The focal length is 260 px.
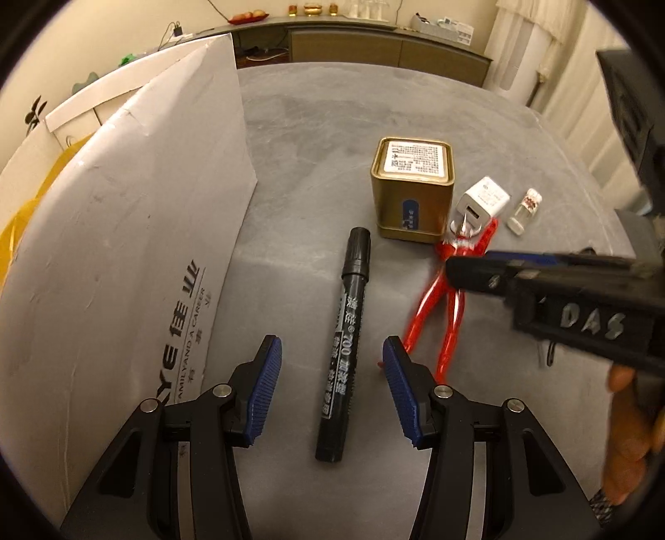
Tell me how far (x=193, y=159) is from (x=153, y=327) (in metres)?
0.069

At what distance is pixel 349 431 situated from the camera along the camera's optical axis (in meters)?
0.117

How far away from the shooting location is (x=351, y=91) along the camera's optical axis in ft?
0.911

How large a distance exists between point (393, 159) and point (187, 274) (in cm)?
12.3

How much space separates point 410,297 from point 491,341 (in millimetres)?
64

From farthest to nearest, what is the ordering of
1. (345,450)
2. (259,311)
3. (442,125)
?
1. (442,125)
2. (259,311)
3. (345,450)

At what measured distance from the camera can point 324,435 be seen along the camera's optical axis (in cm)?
10.8

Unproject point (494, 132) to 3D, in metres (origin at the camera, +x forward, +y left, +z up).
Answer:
(0.265, -0.235, 0.203)

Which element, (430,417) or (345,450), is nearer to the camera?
(430,417)

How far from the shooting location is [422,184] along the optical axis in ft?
0.402

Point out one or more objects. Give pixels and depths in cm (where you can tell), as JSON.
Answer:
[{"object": "grey stone table", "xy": [316, 125], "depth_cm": 23.2}, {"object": "white cardboard box", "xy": [125, 270]}]

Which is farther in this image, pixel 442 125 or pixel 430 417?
pixel 442 125

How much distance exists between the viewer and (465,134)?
0.248 metres

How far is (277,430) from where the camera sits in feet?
0.380

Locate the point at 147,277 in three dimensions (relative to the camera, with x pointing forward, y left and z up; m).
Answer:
(0.071, 0.061, -0.001)

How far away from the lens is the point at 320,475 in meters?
0.105

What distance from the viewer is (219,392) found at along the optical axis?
74 mm

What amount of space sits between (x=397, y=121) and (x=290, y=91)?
149 mm
